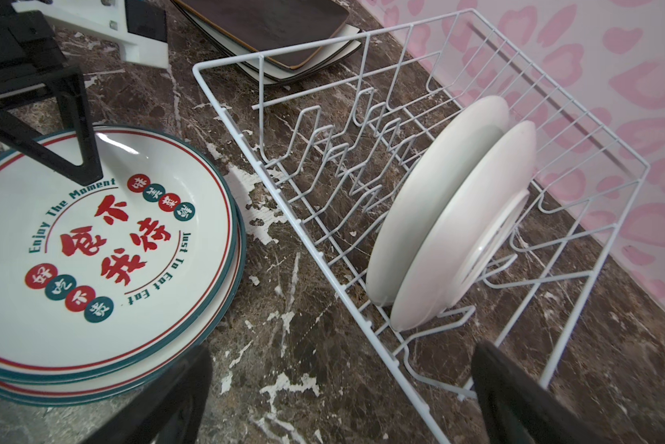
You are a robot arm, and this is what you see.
Horizontal side of the fingertips where the round white plate seen at (x=475, y=129) appears: right
compared to the outer plate seen at (x=432, y=288), the printed round plate seen at (x=108, y=385) is more to the left in this shot.
